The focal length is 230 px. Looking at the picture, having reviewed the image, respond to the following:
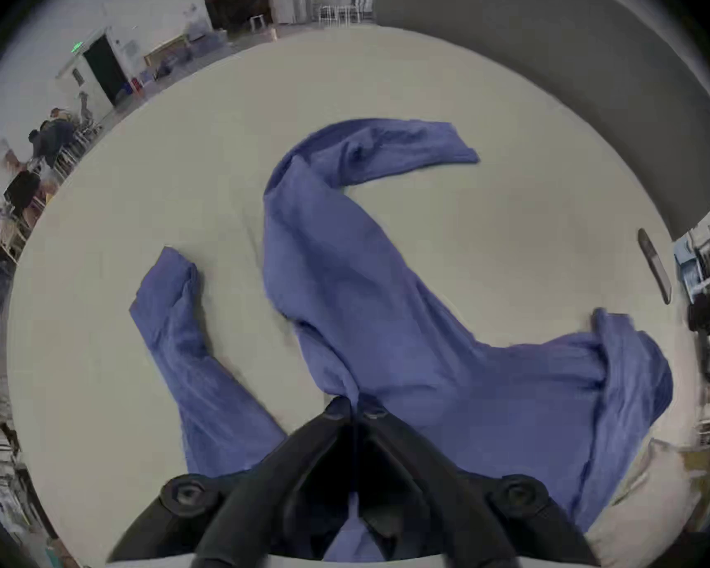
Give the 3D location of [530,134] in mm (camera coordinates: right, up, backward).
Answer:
(297, 257, -273)

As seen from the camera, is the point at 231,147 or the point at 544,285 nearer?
the point at 544,285

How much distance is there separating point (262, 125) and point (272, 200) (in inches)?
5.98

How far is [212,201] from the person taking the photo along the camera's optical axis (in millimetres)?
206

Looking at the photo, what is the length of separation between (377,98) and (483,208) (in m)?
0.233

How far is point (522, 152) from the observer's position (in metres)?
0.248

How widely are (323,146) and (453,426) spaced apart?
294mm

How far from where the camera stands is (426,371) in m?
0.142

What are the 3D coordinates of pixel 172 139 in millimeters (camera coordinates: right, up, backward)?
(-305, 248, -267)

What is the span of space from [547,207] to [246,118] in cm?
41.9

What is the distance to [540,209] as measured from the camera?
0.209 metres

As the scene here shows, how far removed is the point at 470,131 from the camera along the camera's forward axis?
0.834 ft

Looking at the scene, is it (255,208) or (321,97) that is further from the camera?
(321,97)

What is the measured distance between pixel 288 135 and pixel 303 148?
0.041 m

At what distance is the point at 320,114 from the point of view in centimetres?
26.0

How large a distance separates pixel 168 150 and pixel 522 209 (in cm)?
49.4

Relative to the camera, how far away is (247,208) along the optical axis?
7.91 inches

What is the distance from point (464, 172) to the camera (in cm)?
22.1

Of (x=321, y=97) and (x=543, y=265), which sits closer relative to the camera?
(x=543, y=265)

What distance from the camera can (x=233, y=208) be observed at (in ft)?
0.660

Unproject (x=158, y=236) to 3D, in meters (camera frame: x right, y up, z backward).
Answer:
(-0.211, 0.055, -0.193)
